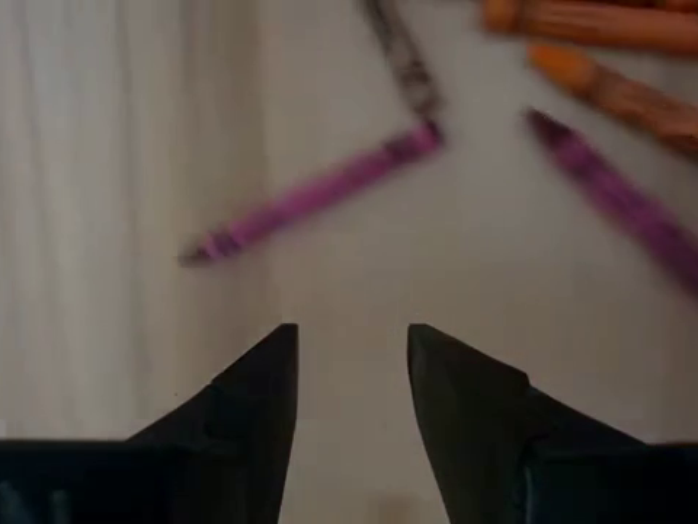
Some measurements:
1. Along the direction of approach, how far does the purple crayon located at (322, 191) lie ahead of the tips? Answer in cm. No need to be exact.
5 centimetres
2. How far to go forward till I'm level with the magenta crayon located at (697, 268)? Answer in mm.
16 millimetres
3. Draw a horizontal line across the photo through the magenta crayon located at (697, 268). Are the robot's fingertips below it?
yes
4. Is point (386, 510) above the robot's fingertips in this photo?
no
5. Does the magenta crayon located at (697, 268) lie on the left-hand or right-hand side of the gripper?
right
